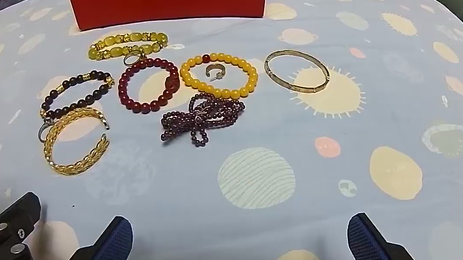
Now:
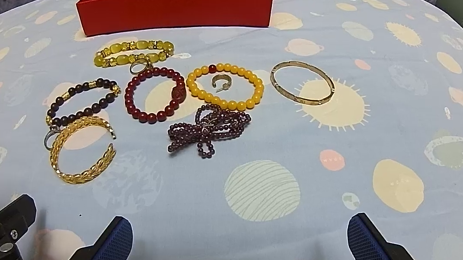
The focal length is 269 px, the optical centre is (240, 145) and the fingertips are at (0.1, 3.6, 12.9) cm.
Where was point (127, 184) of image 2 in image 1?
[120, 174]
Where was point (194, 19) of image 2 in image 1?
[187, 11]
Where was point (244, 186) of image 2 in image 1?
[238, 174]
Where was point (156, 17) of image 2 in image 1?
[149, 9]
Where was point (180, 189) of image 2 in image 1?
[173, 177]
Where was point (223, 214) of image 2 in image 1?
[216, 202]
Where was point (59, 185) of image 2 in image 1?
[53, 176]
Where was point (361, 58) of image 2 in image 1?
[356, 47]
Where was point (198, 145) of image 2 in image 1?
[191, 134]
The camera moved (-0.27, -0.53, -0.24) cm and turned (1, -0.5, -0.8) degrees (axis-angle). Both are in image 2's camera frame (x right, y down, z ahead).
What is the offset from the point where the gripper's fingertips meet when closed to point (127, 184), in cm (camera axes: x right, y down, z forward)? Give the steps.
Match in image 1: (120, 174)
Lens distortion: too large to triangulate
Depth ≈ 16.8 cm
Right of the camera ≈ -7.6 cm
Down from the camera ≈ 2.6 cm
From the fingertips = (right, down, depth) - fingertips = (-7.6, 2.6, 16.8) - (0.1, 3.6, 12.9) = (-7.7, -1.0, 3.9) cm
Between the fingers? no
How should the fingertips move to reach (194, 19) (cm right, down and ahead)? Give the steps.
Match in image 1: (187, 11)
Lens distortion: too large to triangulate
Depth ≈ 28.5 cm
Right of the camera ≈ -5.4 cm
Down from the camera ≈ -14.6 cm
From the fingertips = (right, down, depth) - fingertips = (-5.4, -14.6, 28.5) - (0.1, 3.6, 12.9) = (-5.5, -18.2, 15.6) cm
Between the fingers? no
